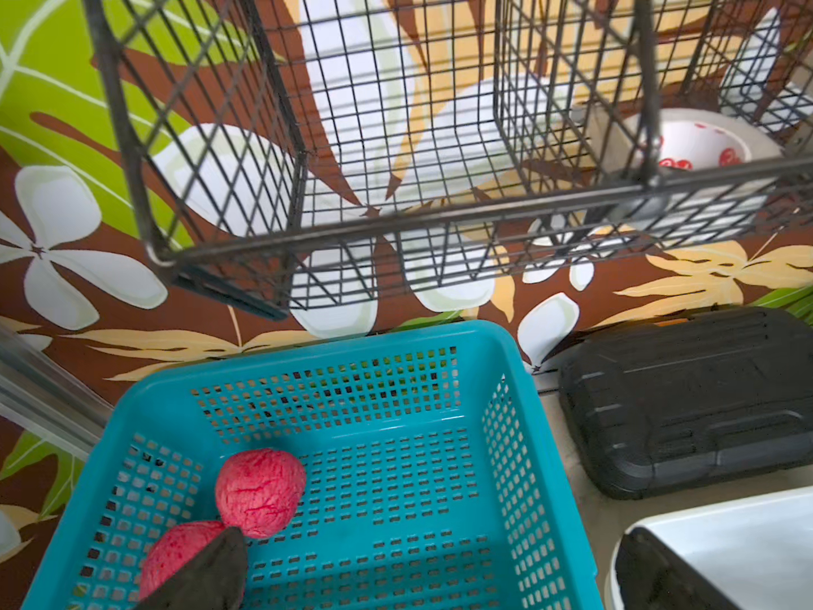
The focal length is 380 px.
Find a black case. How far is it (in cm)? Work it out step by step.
Location: (710, 397)
Endpoints: (704, 313), (737, 476)
Span in pixels = √((737 - 704)² + (476 - 313)²) = 166 px
Actual span ≈ 14.9 cm
Depth = focal length × actual span / span in pixels = 380 × 14.9 / 166 = 34.1 cm
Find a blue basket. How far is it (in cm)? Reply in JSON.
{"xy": [427, 571], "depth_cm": 32.0}
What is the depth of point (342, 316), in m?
0.351
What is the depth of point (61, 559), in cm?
25.4
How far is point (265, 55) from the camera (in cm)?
18.0
